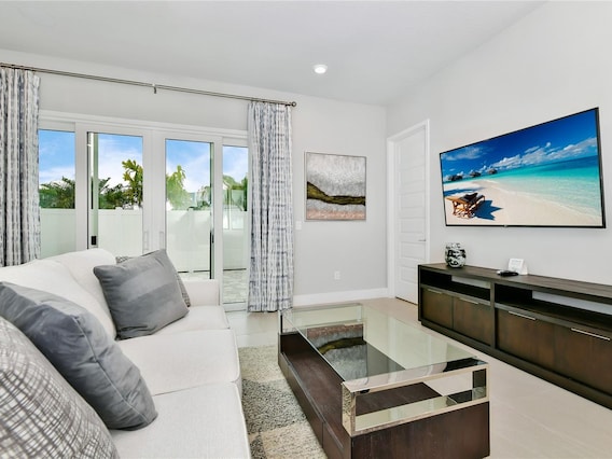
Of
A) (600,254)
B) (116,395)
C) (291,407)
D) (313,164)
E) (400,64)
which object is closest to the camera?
(116,395)

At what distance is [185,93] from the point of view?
3780 mm

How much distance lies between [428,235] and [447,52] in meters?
1.97

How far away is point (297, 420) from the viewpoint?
5.46 ft

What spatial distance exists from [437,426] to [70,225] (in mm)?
3857

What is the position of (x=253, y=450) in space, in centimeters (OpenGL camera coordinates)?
(-24, -101, -144)

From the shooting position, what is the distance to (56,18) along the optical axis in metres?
2.72

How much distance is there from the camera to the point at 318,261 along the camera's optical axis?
432 centimetres

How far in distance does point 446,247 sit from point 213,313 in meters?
2.35

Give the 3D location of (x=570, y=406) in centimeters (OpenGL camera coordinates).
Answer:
(155, -104, -183)

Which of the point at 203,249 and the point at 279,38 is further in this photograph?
the point at 203,249

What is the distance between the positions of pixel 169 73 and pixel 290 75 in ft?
4.56

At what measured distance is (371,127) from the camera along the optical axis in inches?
181

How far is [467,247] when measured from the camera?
329 cm

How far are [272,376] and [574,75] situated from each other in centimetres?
309

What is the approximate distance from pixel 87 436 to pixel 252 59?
3.52m

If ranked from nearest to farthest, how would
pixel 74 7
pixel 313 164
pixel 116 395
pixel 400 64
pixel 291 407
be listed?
pixel 116 395 → pixel 291 407 → pixel 74 7 → pixel 400 64 → pixel 313 164

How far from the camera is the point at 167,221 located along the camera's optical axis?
3.75 m

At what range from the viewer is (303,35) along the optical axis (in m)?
2.92

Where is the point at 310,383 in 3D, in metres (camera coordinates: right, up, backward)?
(0.03, -0.87, -1.79)

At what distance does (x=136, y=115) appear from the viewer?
3582mm

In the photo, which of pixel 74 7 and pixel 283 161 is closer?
pixel 74 7
